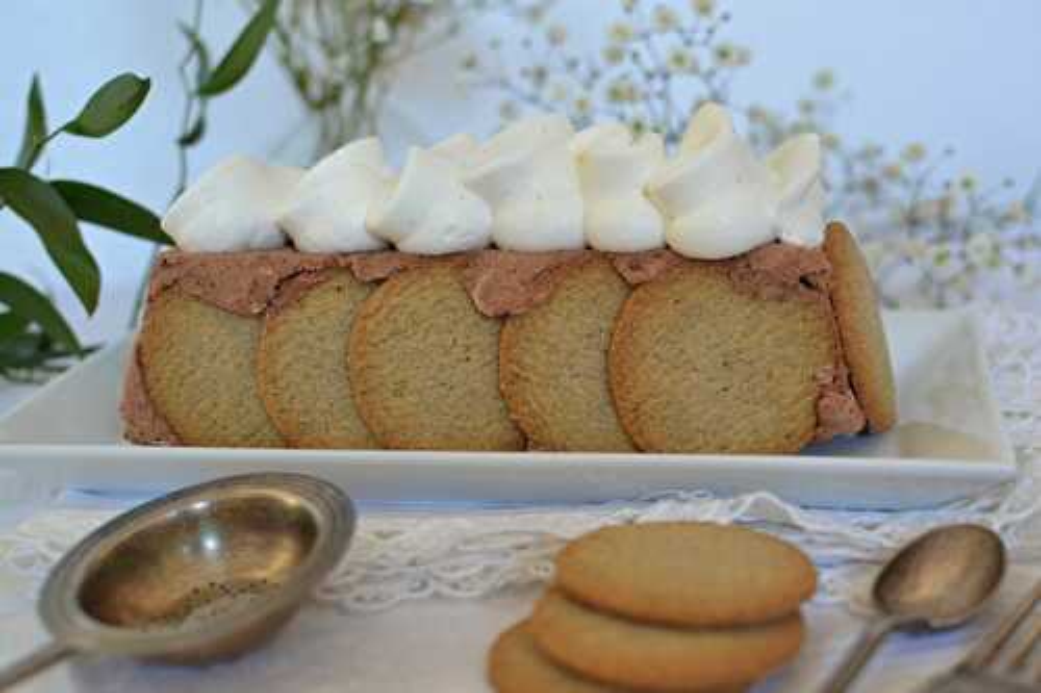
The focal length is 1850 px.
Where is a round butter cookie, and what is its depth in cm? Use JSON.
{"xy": [686, 573], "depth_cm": 43.9}
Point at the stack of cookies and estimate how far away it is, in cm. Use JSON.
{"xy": [661, 614], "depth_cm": 42.5}
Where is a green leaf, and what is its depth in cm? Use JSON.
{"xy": [111, 211], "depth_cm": 61.7}
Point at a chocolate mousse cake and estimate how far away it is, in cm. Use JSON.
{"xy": [517, 298], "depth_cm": 53.6}
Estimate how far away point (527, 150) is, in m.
0.541
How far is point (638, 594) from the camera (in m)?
0.429
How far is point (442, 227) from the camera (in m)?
0.538
